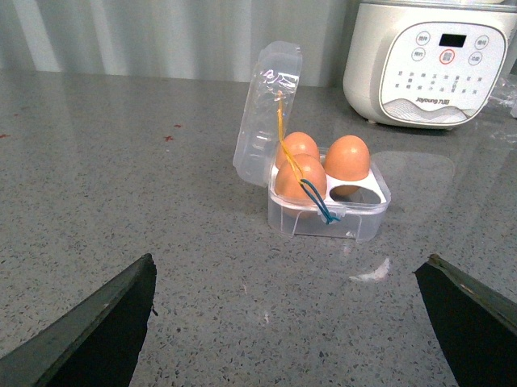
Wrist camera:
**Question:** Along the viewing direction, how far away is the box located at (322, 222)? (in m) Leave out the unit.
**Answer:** 0.256

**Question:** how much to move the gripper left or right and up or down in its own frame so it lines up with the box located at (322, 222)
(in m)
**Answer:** right: 0.043 and down: 0.075

